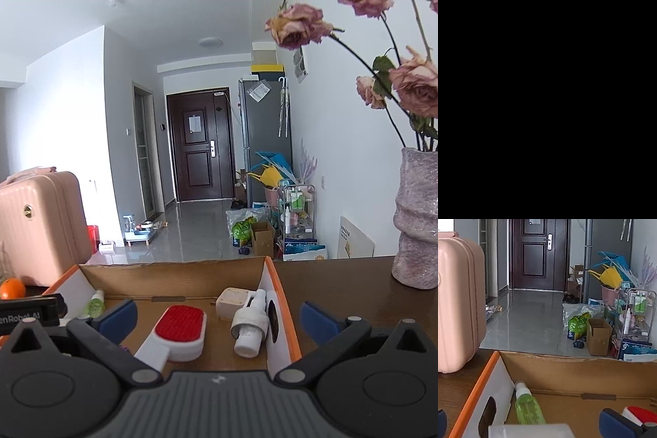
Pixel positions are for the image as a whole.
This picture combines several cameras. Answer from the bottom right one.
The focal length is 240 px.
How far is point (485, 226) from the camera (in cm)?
339.4
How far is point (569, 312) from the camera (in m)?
2.616
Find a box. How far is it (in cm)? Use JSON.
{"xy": [473, 394], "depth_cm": 25.5}
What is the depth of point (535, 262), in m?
4.398
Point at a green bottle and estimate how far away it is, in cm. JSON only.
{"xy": [529, 406], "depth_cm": 30.3}
